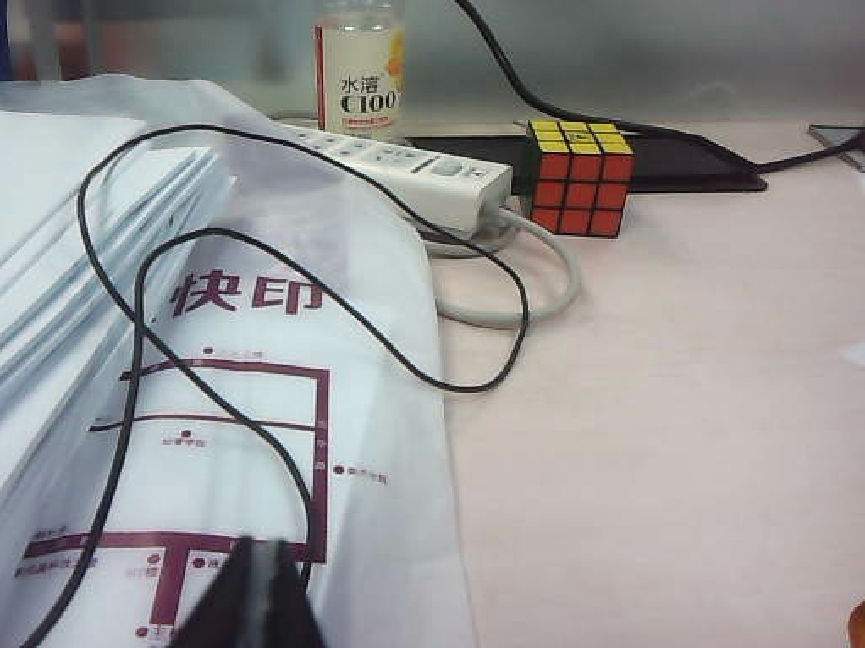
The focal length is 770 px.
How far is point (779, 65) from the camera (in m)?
0.676
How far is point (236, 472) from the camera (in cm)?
27.6
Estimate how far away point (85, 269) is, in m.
0.305
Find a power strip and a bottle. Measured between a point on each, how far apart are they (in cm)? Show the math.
Power strip: at (449, 190), depth ≈ 45.9 cm
Bottle: at (359, 0), depth ≈ 52.9 cm
Difference in the image plane ≈ 14.5 cm
Depth difference = 52.9 − 45.9 = 7.0 cm
Distance = √(difference in the image plane² + depth difference²) = √(14.5² + 7.0²) = 16.1 cm
